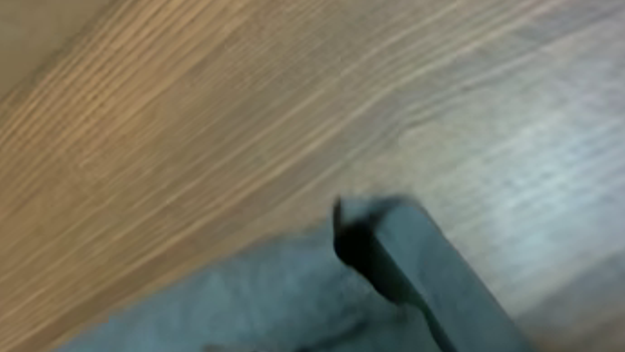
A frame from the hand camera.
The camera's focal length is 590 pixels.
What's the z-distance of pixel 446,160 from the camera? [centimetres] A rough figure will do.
27 cm
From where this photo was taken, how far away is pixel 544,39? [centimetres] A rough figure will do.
26 cm
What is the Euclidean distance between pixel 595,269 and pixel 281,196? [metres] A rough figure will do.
0.13 m
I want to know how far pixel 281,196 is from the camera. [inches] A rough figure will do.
12 in
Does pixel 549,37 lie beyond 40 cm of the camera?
no
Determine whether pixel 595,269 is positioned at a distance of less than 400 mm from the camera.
yes
